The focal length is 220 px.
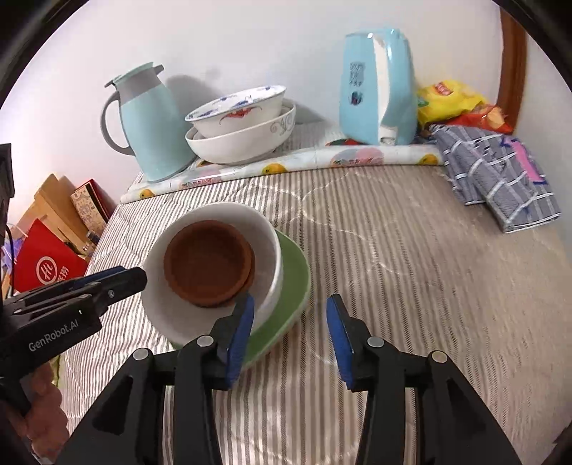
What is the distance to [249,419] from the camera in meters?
0.141

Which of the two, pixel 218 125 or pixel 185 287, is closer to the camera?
pixel 185 287

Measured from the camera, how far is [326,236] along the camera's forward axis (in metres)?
0.242

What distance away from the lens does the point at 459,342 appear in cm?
14.6

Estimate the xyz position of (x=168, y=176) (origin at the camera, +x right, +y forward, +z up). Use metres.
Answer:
(-0.240, 0.373, 0.133)

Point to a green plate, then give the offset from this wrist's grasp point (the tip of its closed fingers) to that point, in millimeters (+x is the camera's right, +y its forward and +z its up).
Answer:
(291, 286), offset (0, 39, 3)

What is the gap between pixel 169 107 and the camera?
1.002 feet

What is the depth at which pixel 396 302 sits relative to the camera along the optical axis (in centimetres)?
18.5

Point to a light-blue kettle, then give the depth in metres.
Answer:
[375,86], 0.242 metres

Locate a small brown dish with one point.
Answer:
[209, 261]

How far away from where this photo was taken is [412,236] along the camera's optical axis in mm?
225

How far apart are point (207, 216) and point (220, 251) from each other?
3.9 centimetres

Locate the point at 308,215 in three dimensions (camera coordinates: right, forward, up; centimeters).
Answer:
(2.1, 26.4, 3.4)

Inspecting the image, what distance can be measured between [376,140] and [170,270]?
334 mm

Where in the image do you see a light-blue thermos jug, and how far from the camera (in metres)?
(150, 125), 0.293 metres

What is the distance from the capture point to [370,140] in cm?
31.5

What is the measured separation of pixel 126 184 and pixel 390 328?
2.471 ft

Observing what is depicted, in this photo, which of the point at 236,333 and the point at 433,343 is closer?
the point at 236,333

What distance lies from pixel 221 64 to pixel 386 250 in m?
0.452

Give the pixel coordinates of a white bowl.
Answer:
(222, 218)

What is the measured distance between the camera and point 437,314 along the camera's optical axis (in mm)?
170

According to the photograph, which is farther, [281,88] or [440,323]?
[281,88]

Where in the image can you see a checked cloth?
(501, 179)
